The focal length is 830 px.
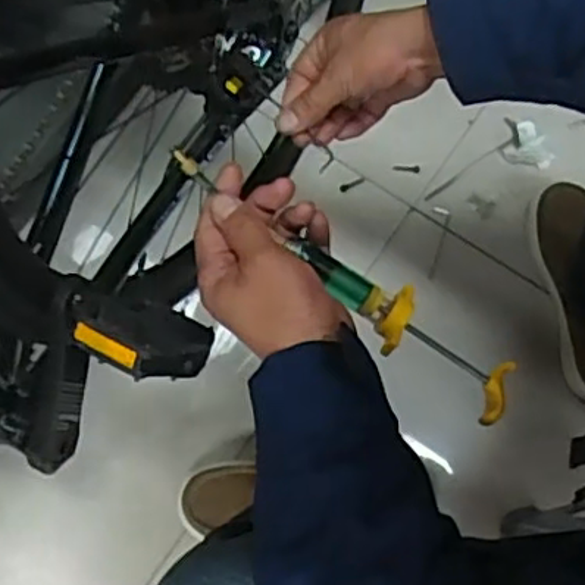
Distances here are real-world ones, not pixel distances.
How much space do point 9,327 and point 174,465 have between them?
354 mm

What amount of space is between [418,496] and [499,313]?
0.563 metres

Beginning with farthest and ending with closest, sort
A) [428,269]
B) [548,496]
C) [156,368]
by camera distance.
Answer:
[428,269] > [548,496] > [156,368]

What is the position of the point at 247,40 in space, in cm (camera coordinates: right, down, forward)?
(-3.7, -21.7, 72.3)

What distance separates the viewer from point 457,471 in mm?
942

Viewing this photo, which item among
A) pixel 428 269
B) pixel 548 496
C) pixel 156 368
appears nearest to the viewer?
pixel 156 368

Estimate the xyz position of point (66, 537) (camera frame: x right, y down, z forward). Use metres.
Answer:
(-0.254, 0.279, 0.970)

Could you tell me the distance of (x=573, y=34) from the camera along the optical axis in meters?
0.515

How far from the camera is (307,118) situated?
2.132 feet

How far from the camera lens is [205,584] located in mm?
471

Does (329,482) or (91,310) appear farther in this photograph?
(91,310)

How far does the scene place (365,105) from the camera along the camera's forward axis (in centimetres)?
68.2

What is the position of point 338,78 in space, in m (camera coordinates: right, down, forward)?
(0.036, -0.161, 0.626)

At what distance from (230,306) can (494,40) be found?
0.821ft

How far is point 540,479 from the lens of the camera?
922 mm

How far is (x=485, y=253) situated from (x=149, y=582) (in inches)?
21.96

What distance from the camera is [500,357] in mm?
969

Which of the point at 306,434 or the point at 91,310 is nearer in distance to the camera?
the point at 306,434

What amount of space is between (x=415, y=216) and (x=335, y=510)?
0.646m

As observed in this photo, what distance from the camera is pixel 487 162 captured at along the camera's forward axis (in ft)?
3.431

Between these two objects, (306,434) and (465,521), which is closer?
(306,434)

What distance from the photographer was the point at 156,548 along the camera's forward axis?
0.977 m

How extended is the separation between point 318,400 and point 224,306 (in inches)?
3.59
